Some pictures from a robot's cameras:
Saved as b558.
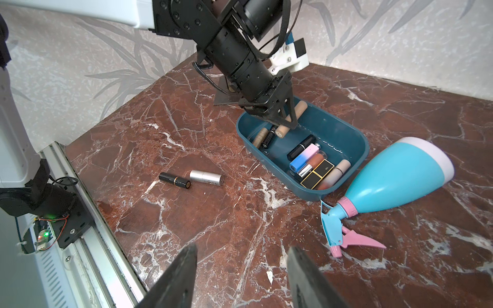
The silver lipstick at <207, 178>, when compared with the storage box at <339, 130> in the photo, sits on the left.
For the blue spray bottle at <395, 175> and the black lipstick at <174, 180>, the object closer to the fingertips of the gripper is the blue spray bottle.
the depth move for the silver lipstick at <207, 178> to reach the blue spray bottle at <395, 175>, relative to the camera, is closer
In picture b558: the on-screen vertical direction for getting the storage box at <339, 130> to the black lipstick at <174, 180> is down
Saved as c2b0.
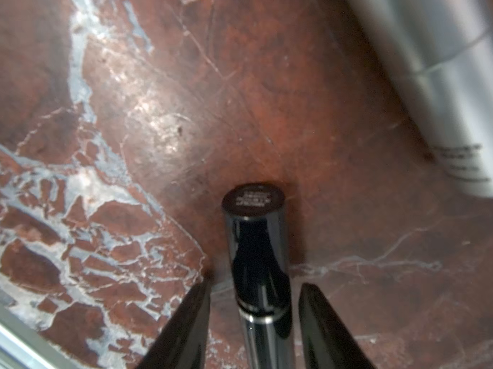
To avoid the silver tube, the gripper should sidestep left.
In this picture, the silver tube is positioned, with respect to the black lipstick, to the right.
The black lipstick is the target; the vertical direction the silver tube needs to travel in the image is down.
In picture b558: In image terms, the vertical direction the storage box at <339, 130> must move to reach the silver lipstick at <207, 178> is down.
